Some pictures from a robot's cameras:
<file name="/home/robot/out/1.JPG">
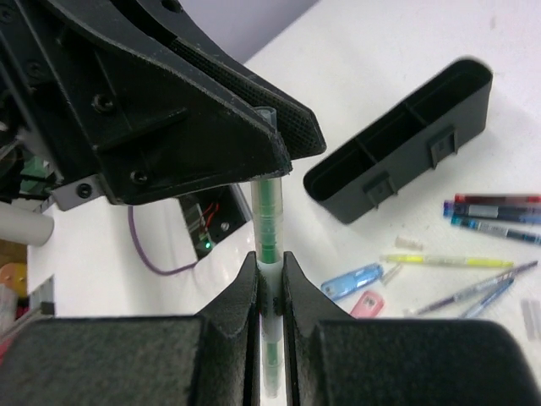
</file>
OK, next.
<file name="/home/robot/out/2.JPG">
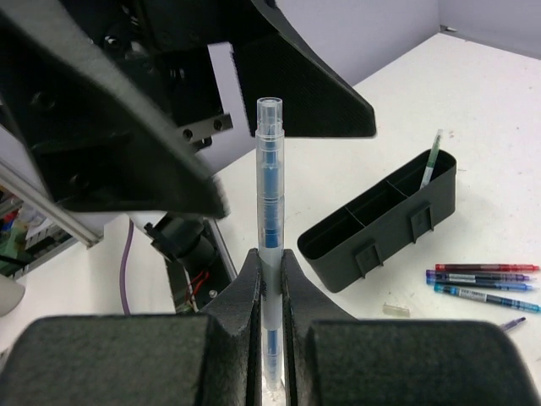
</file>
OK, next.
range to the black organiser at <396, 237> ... 0.466 meters
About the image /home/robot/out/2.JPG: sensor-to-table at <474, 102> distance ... 0.624 meters
